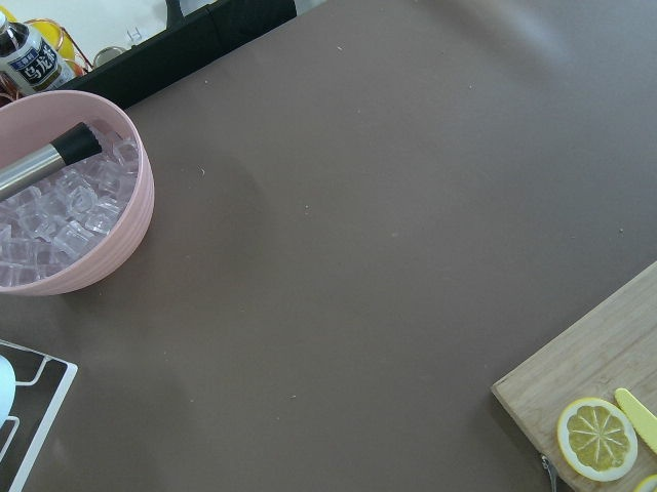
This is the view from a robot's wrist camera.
**Question:** Is the point at (576, 76) in excess of 70 cm from the lens?
[A] Yes
[B] No
**Answer:** [B] No

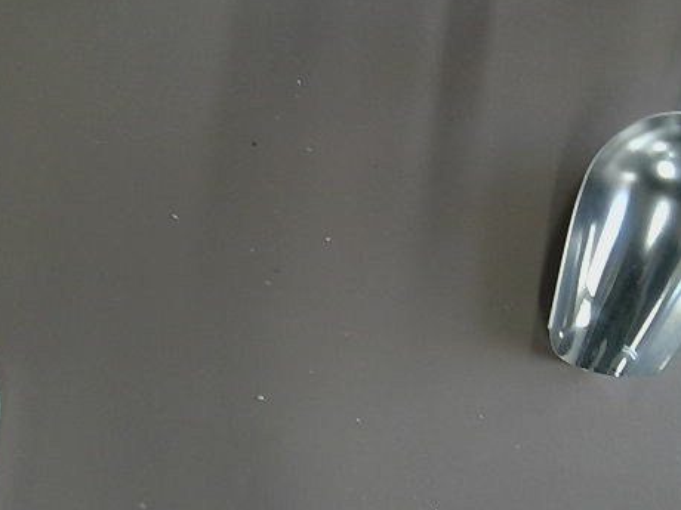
**Question:** Is the point at (148, 476) in excess of 70 cm from the lens?
[A] Yes
[B] No
**Answer:** [B] No

